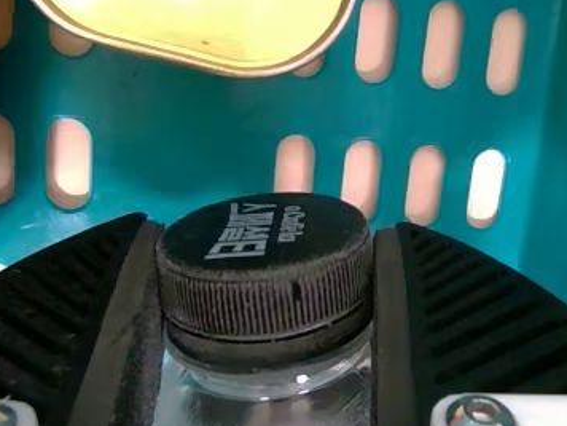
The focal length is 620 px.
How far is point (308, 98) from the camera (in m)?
0.163
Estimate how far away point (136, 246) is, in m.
0.113
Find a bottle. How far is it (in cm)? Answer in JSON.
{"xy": [293, 302], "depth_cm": 10.3}
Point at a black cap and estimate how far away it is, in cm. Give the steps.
Pixel: (261, 272)
Edges: (160, 280), (370, 280)
Apparent size = 370 - 160 = 210 px
Physical size ≈ 3.7 cm
Distance = focal length * physical size / apparent size = 620 * 3.7 / 210 = 10.9 cm
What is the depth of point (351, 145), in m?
0.169
